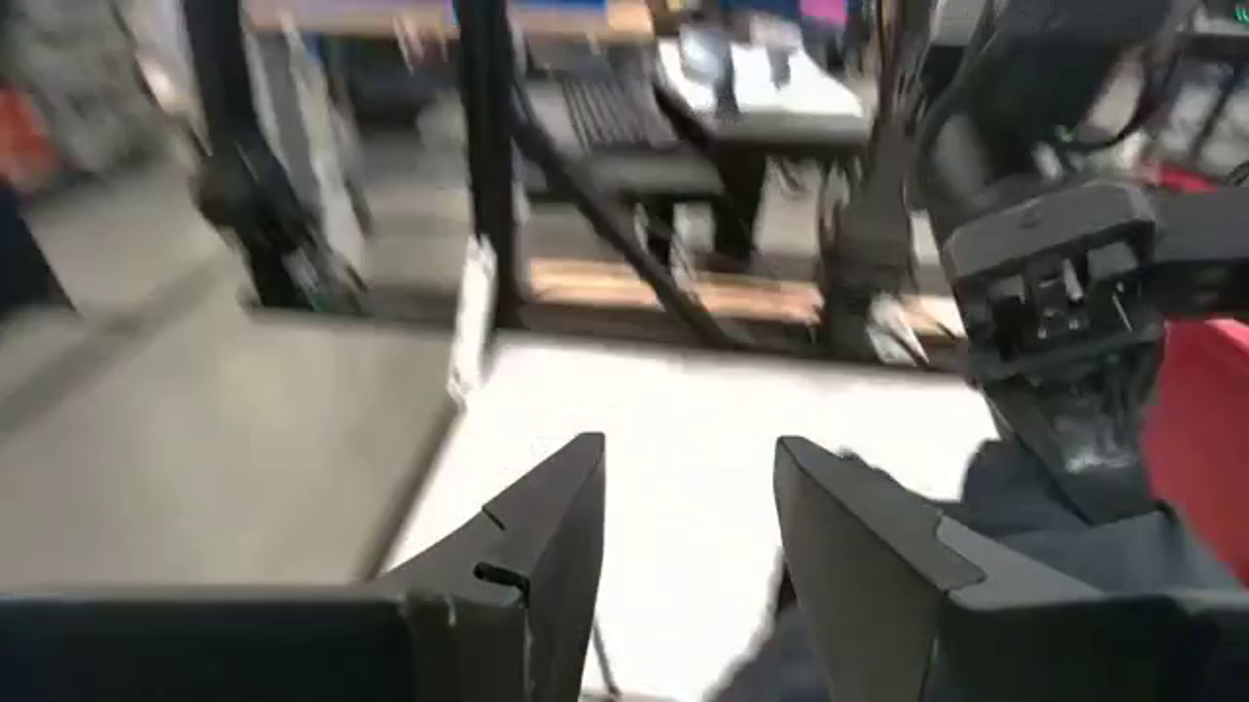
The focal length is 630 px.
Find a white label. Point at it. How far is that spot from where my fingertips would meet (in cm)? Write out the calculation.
Where the fingertips would meet: pixel (694, 461), depth ~ 10.9 cm
White label: pixel (475, 312), depth ~ 60.6 cm
Forward = object depth - fingertip depth = 60.6 - 10.9 = 49.7 cm
Right of the fingertips ~ -16.3 cm
Down from the fingertips ~ -5.9 cm
Distance = sqrt(forward**2 + right**2 + down**2) = sqrt(49.7**2 + (-16.3)**2 + (-5.9)**2) = 52.6 cm
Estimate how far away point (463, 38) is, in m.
0.499
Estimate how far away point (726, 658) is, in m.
0.392
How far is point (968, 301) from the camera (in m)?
0.233
